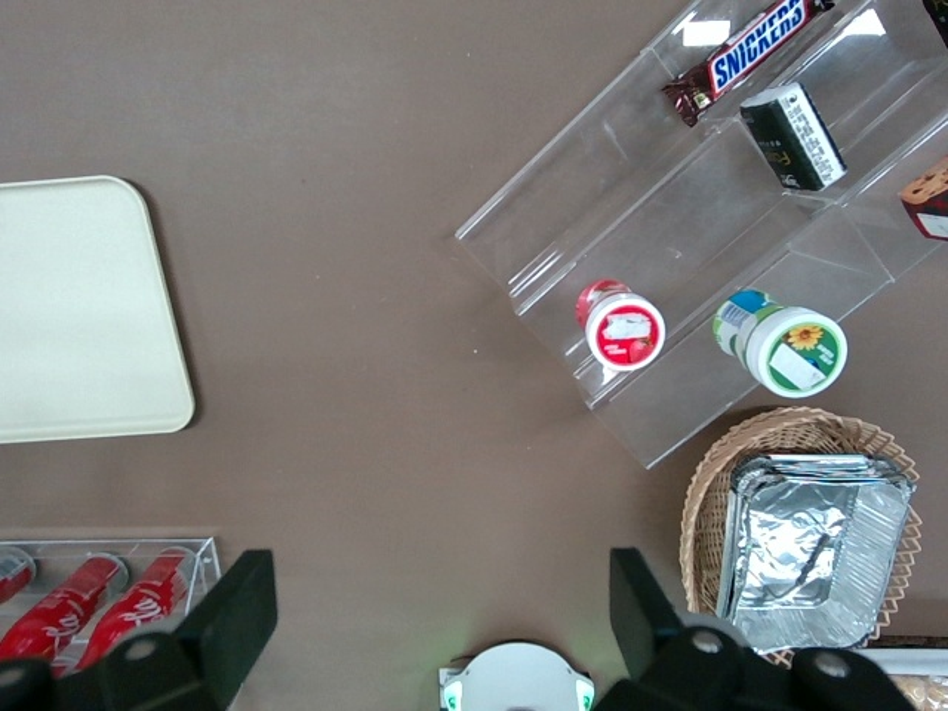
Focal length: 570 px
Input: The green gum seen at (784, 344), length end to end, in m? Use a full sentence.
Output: Lengthwise, the green gum seen at (784, 344) comes in at around 0.091 m.
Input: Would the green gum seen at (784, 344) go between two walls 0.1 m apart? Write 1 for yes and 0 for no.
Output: 1
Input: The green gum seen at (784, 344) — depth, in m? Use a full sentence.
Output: The distance from the camera to the green gum seen at (784, 344) is 0.342 m.
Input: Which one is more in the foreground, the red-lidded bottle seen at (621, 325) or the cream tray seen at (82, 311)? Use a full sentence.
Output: Of the two, the red-lidded bottle seen at (621, 325) and the cream tray seen at (82, 311), the one nearest the camera is the red-lidded bottle.
